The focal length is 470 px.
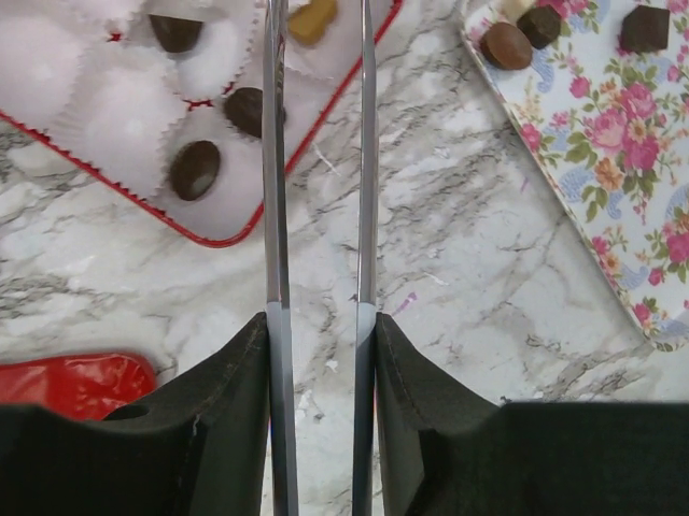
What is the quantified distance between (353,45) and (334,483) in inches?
11.34

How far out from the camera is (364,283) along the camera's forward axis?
12.7 centimetres

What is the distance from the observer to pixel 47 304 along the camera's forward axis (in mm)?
275

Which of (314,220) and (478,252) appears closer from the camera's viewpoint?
(314,220)

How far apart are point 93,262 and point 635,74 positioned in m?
0.391

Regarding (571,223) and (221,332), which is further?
(571,223)

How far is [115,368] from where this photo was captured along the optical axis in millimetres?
279

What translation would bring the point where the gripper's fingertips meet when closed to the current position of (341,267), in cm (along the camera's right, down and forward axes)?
(0.5, -1.4, 15.8)

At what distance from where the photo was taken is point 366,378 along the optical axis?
0.121m

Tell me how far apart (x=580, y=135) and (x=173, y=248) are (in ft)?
0.946

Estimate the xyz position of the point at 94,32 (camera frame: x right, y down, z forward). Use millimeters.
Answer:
(-137, -123, 254)

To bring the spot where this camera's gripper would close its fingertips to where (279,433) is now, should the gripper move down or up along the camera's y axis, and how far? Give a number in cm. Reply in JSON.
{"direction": "down", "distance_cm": 2.5}

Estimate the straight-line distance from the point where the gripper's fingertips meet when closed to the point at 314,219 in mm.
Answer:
160

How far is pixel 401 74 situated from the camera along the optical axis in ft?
1.008

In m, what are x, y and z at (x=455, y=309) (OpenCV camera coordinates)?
(0.078, 0.036, 0.324)

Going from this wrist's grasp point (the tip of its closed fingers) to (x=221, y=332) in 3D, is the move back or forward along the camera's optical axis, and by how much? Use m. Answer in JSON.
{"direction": "forward", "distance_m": 0.146}

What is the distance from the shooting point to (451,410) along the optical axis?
2.90 inches

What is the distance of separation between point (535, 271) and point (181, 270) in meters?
0.243

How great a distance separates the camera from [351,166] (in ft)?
0.999

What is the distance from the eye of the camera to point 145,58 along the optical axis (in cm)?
25.9

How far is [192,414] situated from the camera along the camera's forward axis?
7.1 cm

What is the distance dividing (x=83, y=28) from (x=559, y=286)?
34.4 centimetres

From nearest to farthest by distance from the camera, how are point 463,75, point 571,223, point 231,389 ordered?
1. point 231,389
2. point 463,75
3. point 571,223

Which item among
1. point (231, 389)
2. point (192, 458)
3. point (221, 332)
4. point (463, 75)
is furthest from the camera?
point (463, 75)

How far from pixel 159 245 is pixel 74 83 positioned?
0.099 m

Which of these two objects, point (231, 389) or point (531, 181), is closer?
point (231, 389)

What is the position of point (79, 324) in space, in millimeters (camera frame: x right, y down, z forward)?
(-160, 40, 279)
